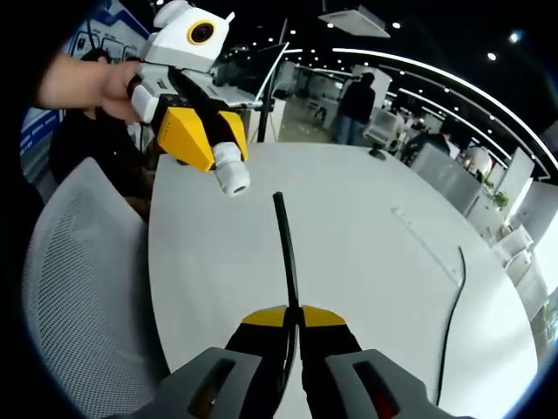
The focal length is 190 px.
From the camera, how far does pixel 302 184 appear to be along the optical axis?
0.46m

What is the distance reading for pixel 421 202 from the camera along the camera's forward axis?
0.58 metres

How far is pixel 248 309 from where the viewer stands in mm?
213

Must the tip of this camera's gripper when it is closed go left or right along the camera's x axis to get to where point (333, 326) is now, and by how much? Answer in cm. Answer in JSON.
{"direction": "right", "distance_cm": 1.8}

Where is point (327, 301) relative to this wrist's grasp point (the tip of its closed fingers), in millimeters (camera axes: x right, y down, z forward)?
(53, 60, 116)

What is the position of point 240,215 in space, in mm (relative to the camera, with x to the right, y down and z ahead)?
(-88, -3, 337)

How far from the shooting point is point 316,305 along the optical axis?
0.23 metres

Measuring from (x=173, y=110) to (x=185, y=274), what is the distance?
219mm

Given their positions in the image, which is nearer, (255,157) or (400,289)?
(400,289)

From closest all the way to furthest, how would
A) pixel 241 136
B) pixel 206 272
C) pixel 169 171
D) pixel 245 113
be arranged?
pixel 241 136 → pixel 206 272 → pixel 169 171 → pixel 245 113

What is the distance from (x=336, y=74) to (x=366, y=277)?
5879 mm

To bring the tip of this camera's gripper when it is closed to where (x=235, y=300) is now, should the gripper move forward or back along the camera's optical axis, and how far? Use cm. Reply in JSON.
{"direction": "forward", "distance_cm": 9.2}

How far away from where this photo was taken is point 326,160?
2.061 feet

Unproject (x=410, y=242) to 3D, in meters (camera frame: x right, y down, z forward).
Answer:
(0.303, 0.063, 0.382)

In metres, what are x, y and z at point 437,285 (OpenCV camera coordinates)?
(0.334, 0.152, 0.290)

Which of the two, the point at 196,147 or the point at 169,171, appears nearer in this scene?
the point at 196,147

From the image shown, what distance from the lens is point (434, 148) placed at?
2.547 feet

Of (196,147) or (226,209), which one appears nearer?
(196,147)

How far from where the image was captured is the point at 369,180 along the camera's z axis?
0.59 m

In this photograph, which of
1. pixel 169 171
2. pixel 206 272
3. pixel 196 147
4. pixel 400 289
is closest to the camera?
pixel 196 147

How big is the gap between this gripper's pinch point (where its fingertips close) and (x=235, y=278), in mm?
141

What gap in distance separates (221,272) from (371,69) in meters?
5.83

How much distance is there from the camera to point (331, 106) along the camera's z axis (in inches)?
147.03

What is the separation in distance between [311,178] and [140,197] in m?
0.69

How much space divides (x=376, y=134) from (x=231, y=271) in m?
2.98

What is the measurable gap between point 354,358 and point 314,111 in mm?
4913

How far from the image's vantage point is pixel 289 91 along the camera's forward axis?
14.156ft
